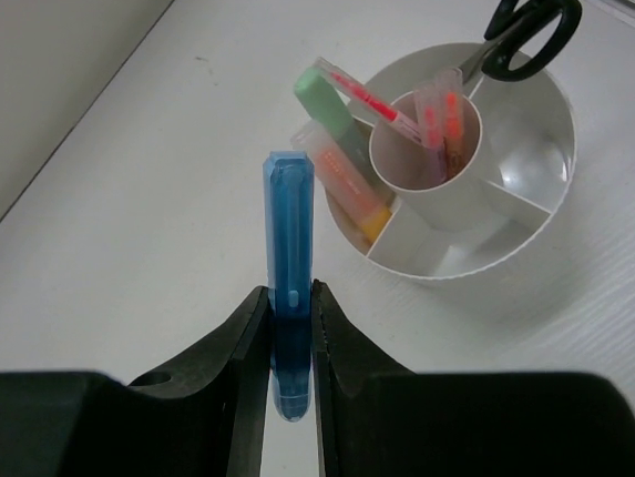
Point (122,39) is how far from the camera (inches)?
Approx. 23.5in

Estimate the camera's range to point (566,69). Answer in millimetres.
Approx. 325mm

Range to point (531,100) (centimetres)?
Approx. 27.3cm

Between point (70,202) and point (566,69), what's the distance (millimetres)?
Approx. 589mm

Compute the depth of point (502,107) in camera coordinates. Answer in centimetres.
Approx. 29.4cm

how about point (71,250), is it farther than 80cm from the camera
Nope

